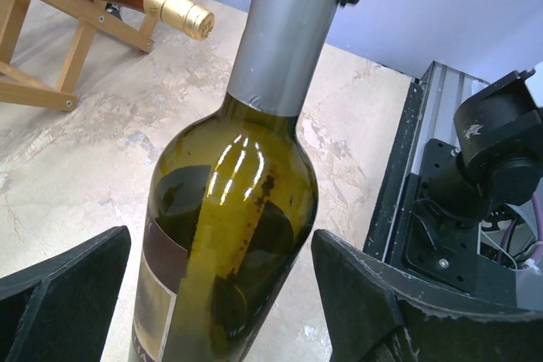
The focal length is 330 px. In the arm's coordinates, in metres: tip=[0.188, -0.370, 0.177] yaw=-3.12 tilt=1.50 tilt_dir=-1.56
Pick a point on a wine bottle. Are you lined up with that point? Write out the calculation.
Wine bottle: pixel (233, 198)
Spot straight below the gripper: (220, 235)
Offset right in the picture: about 0.002 m
Offset up in the picture: about -0.007 m (measured parallel to the ground, though from here the point appears above the landing spot)
Picture right, in the arm's axes = (cos(yaw), sin(yaw)) = (cos(-3.12), sin(-3.12)) = (-1.000, -0.022)
Picture up, in the arm's axes = (-sin(yaw), cos(yaw)) = (0.022, -1.000)
Move = offset right * picture right + offset up * picture up = 0.002 * (-1.000, -0.022) + (-0.007) * (0.022, -1.000) = (-0.002, 0.007) m
Target = tip + move = (0.188, -0.370) + (-0.002, 0.007) = (0.186, -0.363) m
Distance to move = sqrt((-0.002)^2 + 0.007^2) = 0.007 m
Lined up (within 0.02 m)? 0.007 < 0.02, so yes
